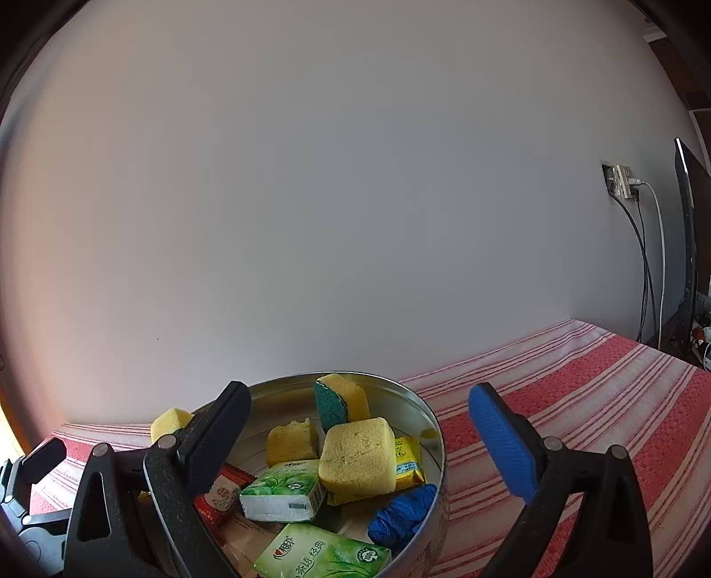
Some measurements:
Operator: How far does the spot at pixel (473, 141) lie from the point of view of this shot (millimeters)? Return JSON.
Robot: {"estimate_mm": 319}
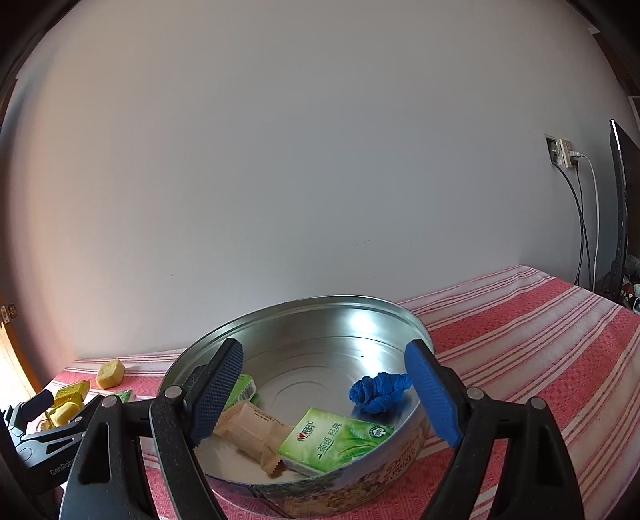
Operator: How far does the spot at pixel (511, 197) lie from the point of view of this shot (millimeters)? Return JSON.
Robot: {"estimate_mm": 389}
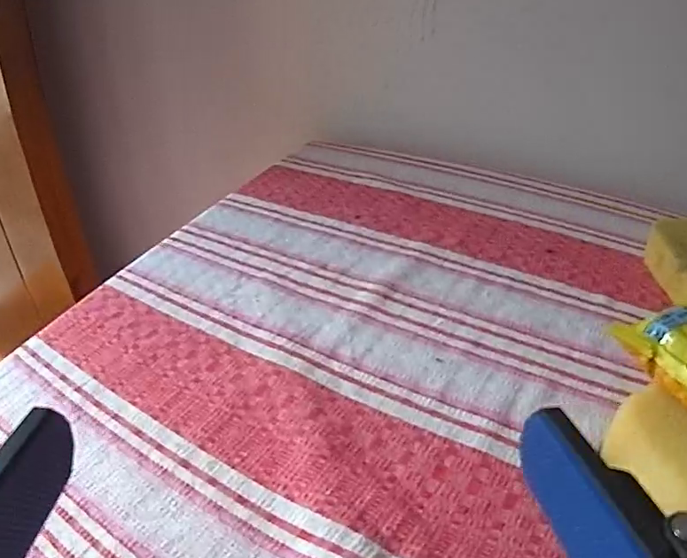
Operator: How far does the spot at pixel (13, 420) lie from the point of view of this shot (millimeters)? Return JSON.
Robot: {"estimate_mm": 190}
